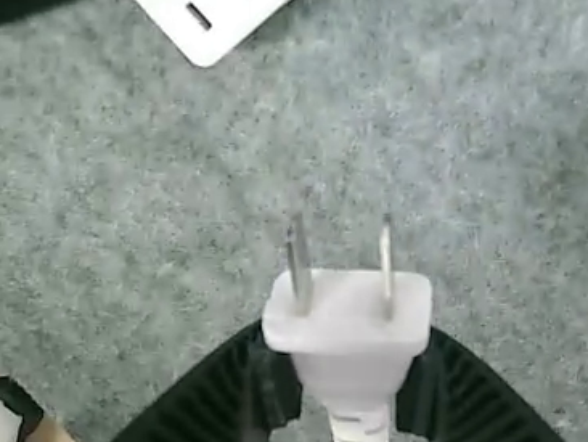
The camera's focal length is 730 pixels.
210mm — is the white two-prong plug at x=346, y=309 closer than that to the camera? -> Yes
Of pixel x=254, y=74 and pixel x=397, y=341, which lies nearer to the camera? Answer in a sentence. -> Out of pixel x=254, y=74 and pixel x=397, y=341, closest to the camera is pixel x=397, y=341.
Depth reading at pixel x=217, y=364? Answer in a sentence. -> As far as I can tell, pixel x=217, y=364 is 116mm from the camera.
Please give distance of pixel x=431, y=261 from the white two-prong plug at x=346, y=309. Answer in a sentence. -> The direct distance between pixel x=431, y=261 and the white two-prong plug at x=346, y=309 works out to 89mm.
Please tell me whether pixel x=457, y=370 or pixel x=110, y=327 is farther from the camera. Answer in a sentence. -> Between pixel x=457, y=370 and pixel x=110, y=327, the more distant from the lens is pixel x=110, y=327.
